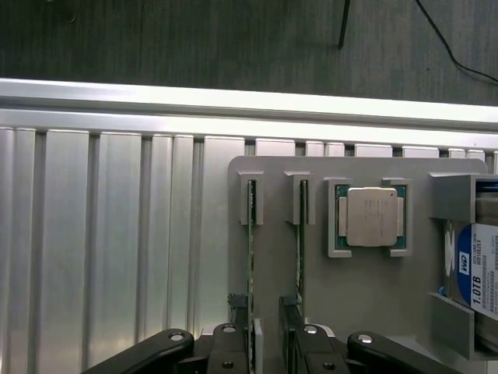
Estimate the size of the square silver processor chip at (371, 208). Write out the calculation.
Real size ≈ 4.3 cm
Edges: (371, 187), (371, 246)
Apparent size = 246 - 187 = 59 px
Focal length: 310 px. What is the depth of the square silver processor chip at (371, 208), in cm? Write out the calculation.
Distance from the camera = focal length · real size / apparent size = 310 · 4.3 / 59 = 22.6 cm
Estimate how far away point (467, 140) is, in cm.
25.2
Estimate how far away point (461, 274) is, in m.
0.217
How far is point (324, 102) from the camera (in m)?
0.245
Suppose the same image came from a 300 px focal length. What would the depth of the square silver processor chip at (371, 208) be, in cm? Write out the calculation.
Distance from the camera = focal length · real size / apparent size = 300 · 4.3 / 59 = 21.9 cm
